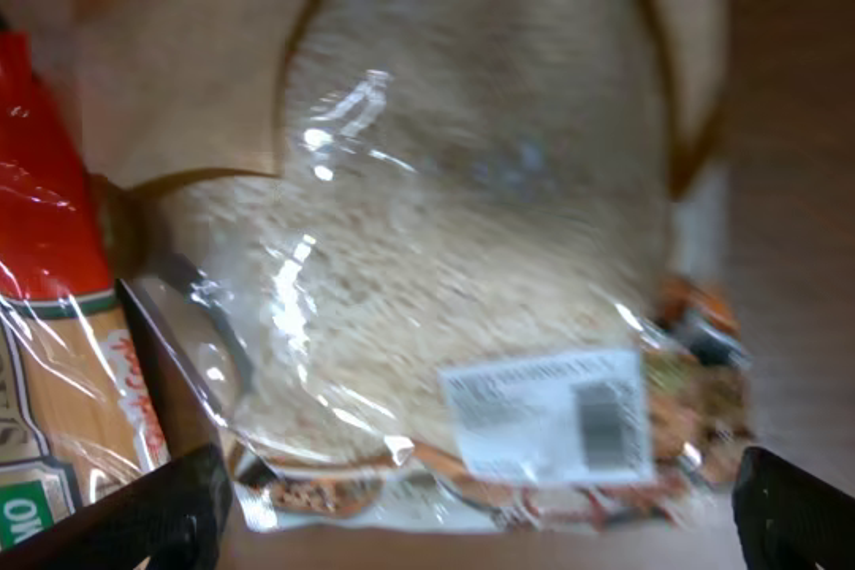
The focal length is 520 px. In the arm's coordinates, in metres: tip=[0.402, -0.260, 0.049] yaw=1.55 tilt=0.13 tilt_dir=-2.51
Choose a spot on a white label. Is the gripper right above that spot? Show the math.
White label: pixel (548, 412)
Where the gripper would land: (494, 380)
Error right in the image ~ 0.014 m
Error up in the image ~ -0.009 m
Image right, in the arm's axes = (cos(yaw), sin(yaw)) = (cos(1.55), sin(1.55)) = (0.021, 1.000)
Image up, in the arm's axes = (-sin(yaw), cos(yaw)) = (-1.000, 0.021)
Move = error right * image right + error up * image up = 0.014 * (0.021, 1.000) + (-0.009) * (-1.000, 0.021) = (0.009, 0.014) m
Goal = tip + move = (0.402, -0.260) + (0.009, 0.014) = (0.411, -0.246) m
Length of the move = sqrt(0.009**2 + 0.014**2) = 0.017 m
Lined up (within 0.02 m)? 0.017 < 0.02, so yes
